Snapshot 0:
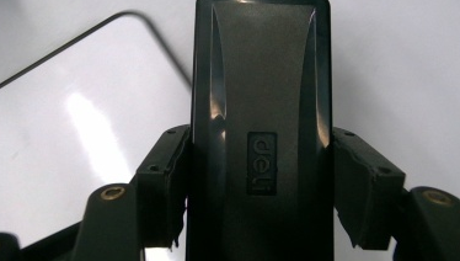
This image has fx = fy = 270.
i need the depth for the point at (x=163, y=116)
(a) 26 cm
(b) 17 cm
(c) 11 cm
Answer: (b)
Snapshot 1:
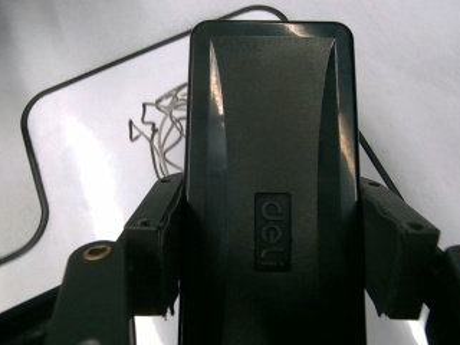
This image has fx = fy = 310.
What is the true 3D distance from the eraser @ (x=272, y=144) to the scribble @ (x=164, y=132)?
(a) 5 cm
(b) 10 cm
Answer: (b)
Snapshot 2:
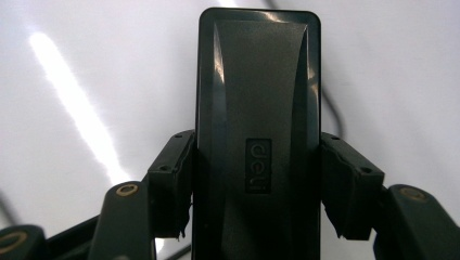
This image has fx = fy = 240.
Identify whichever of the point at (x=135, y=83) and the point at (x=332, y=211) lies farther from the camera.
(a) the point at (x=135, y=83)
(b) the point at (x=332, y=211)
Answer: (a)
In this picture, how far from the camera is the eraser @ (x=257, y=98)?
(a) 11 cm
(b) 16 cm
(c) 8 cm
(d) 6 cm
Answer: (c)
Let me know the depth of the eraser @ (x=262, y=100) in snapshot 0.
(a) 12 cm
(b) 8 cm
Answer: (b)
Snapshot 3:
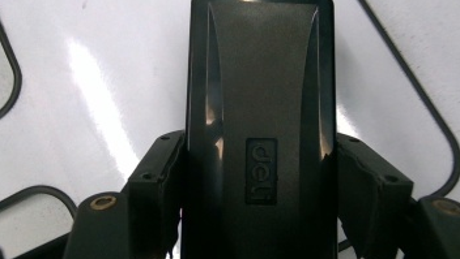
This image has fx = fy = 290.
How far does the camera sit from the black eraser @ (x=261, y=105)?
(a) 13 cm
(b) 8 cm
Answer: (b)
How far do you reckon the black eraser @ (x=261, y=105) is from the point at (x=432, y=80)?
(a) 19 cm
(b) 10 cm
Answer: (b)
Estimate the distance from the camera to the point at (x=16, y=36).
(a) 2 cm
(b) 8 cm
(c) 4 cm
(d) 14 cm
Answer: (d)
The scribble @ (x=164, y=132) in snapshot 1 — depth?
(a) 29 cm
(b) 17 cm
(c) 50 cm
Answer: (b)
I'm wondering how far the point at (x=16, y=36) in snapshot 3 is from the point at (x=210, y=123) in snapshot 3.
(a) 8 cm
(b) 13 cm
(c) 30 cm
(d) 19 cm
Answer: (b)
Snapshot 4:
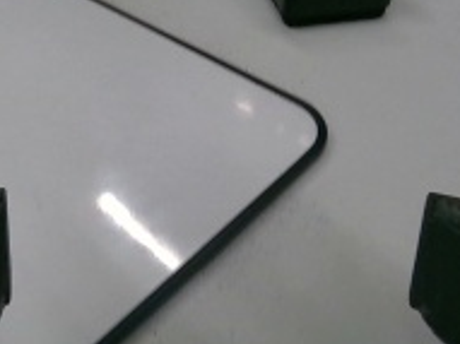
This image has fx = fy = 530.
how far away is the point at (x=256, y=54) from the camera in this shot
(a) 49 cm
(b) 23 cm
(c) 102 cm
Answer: (b)
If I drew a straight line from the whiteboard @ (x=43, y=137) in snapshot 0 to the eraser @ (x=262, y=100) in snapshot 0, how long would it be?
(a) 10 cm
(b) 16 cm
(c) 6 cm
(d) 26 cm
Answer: (b)
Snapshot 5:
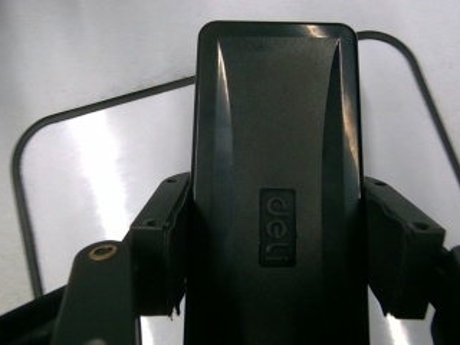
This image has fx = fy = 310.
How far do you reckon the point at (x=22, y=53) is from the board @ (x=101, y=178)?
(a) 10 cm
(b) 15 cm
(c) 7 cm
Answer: (c)
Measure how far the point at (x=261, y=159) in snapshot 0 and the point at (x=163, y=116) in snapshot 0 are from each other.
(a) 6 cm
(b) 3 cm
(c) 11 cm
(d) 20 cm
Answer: (c)
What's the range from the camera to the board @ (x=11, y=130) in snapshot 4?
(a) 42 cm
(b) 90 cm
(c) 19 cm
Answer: (c)
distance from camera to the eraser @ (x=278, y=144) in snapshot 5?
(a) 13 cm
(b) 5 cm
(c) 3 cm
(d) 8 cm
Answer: (d)
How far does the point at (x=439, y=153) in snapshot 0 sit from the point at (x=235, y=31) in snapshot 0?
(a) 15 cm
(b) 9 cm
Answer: (a)
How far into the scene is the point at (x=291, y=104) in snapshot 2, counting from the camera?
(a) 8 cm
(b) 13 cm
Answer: (a)
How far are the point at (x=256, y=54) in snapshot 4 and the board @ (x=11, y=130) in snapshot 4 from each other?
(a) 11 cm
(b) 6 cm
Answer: (a)
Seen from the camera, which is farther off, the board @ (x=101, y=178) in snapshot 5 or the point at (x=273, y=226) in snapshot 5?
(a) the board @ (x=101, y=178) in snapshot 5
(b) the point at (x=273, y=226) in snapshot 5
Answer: (a)
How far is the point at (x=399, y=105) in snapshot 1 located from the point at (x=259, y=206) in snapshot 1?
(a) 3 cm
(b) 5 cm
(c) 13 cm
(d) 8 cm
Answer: (c)
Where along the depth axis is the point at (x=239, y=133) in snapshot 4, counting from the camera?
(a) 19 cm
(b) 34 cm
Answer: (a)
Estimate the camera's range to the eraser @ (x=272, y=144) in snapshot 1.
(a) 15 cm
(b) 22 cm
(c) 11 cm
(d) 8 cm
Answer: (d)
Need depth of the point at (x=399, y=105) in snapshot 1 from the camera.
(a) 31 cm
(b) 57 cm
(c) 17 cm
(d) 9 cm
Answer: (c)
